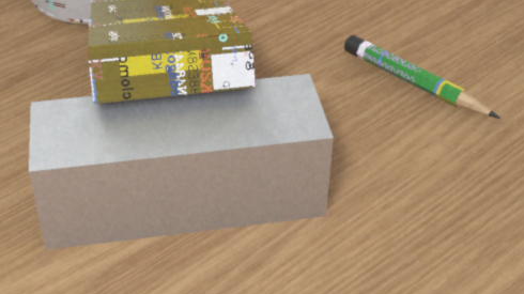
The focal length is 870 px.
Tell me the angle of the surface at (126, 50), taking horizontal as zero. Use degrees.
66°
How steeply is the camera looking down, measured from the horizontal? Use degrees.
43°
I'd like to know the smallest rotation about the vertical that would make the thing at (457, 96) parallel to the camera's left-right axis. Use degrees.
42°
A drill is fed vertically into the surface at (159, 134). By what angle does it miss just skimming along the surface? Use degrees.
90°
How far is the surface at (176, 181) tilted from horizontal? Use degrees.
90°
